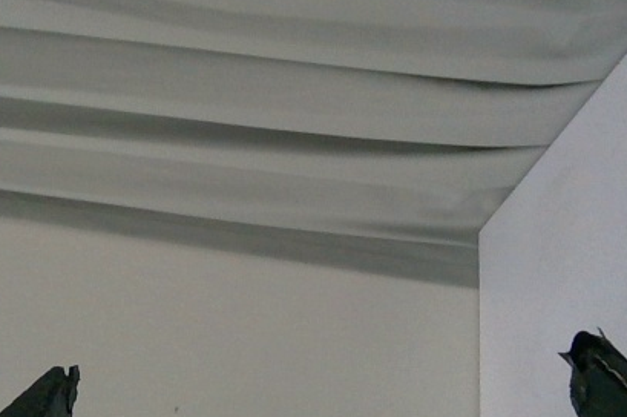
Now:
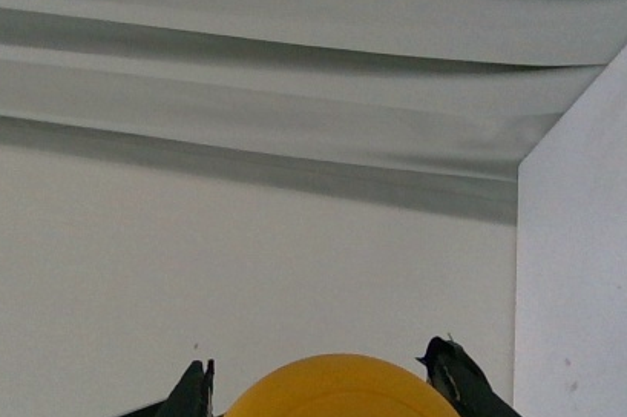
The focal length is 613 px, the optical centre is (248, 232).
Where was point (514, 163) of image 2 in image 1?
[474, 230]
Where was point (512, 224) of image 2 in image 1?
[475, 288]
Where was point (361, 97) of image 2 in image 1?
[330, 173]
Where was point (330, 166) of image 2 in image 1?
[304, 234]
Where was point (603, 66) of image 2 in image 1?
[545, 147]
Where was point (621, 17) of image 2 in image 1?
[557, 107]
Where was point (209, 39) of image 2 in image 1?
[190, 123]
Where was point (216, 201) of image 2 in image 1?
[197, 268]
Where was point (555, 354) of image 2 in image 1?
[516, 412]
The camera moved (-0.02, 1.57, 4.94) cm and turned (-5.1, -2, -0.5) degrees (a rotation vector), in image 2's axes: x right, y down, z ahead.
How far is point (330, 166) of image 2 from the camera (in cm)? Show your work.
Match in image 1: (304, 234)
Lens distortion: small
Corrected for the turn = (304, 234) rotated by (5.1, 2, 0.5) degrees = (326, 180)
Parallax in y = 180 - 166 = 14 px
Pixels from centre = 180 - 232 = -52 px
Depth = (focal length * move down - pixels from centre * move ahead) / parallax = (613 * 1.57 - (-52) * 4.94) / 14 = (962.41 - (-256.88)) / 14 = 1219.29 / 14 = 87.1 cm
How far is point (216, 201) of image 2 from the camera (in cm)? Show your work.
Match in image 1: (197, 268)
Lens distortion: small
Corrected for the turn = (197, 268) rotated by (5.1, 2, 0.5) degrees = (218, 213)
Parallax in y = 213 - 201 = 12 px
Pixels from centre = 213 - 232 = -19 px
Depth = (focal length * move down - pixels from centre * move ahead) / parallax = (613 * 1.57 - (-19) * 4.94) / 12 = (962.41 - (-93.86)) / 12 = 1056.27 / 12 = 88.0 cm
